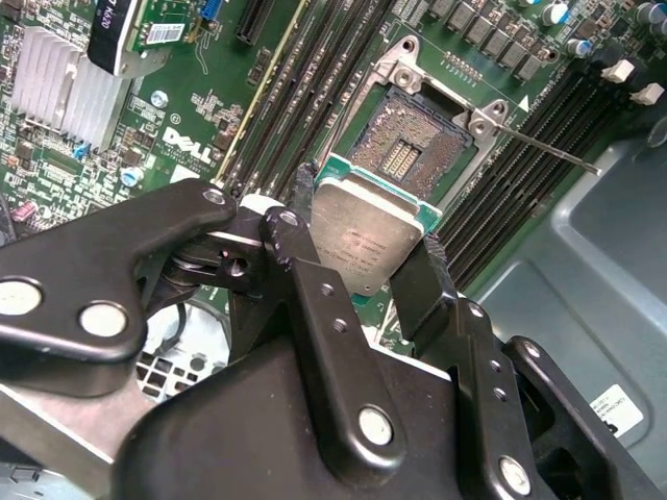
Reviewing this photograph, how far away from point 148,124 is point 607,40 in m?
0.23

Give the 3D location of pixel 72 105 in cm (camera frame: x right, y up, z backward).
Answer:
(-12.4, 6.8, -19.4)

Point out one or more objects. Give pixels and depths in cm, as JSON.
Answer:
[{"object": "open socket", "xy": [401, 152], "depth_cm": 21.5}]

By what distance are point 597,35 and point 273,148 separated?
164 millimetres

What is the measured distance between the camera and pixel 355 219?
0.477 ft

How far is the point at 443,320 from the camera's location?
122 millimetres

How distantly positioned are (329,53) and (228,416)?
17.8cm

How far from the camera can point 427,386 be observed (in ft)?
0.29

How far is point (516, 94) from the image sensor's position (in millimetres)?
203

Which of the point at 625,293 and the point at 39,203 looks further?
the point at 39,203

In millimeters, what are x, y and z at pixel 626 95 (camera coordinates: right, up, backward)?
(142, 73, -196)

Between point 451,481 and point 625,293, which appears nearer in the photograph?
point 451,481

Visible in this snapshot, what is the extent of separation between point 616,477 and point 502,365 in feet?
0.10

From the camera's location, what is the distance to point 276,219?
113mm

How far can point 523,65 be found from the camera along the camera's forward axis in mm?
192

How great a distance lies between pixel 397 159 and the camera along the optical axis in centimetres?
21.7

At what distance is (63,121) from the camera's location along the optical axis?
0.20 m

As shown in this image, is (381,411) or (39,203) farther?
(39,203)
